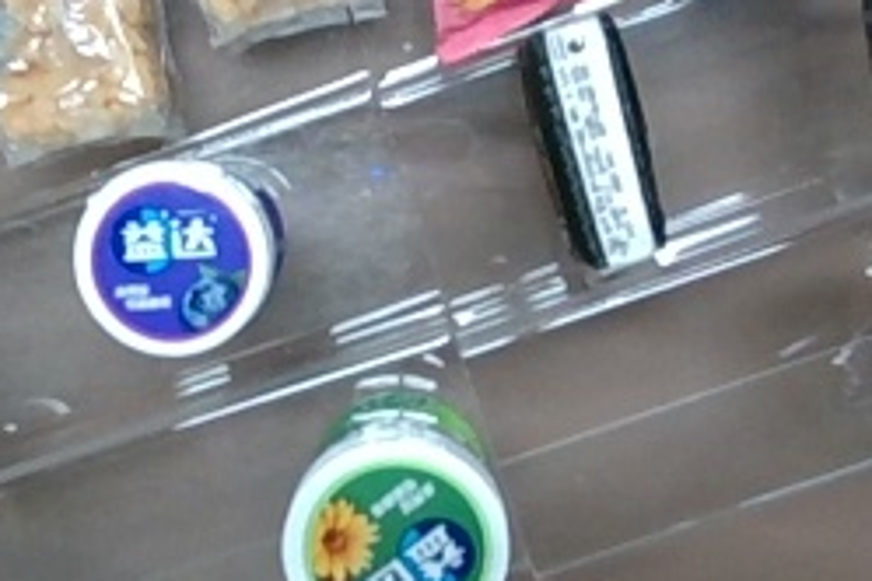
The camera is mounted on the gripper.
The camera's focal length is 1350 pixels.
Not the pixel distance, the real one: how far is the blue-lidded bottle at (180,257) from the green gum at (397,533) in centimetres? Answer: Around 10.9 cm.
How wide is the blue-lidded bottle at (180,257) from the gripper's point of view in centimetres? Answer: The blue-lidded bottle at (180,257): about 5.7 cm.
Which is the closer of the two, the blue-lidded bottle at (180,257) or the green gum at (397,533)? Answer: The green gum is closer to the camera.
